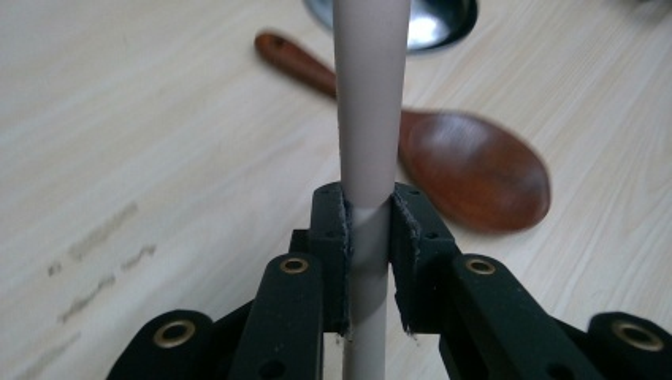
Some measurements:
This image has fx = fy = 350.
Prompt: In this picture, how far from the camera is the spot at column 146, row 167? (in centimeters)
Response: 19.8 cm

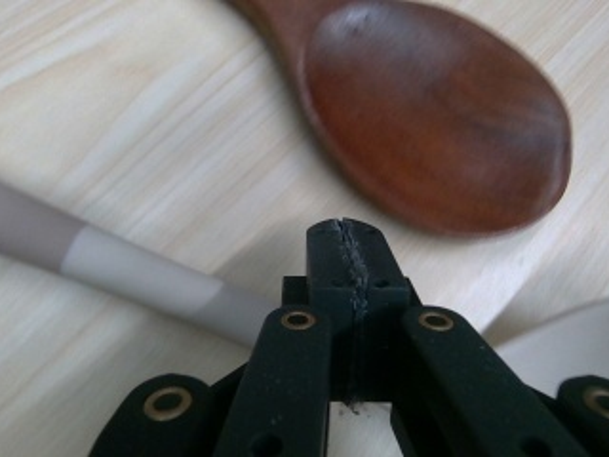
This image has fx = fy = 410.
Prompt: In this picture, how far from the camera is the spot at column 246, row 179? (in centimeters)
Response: 12.8 cm

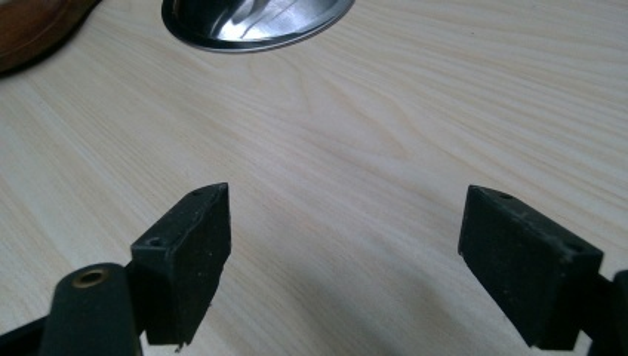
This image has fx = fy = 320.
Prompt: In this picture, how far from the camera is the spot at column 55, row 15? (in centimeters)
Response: 22.2 cm

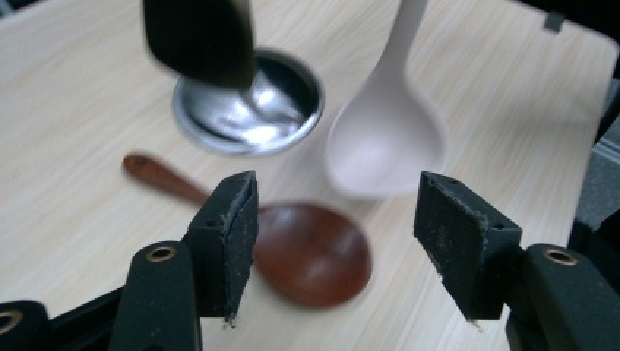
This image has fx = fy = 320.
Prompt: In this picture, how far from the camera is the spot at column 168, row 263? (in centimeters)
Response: 6.3 cm

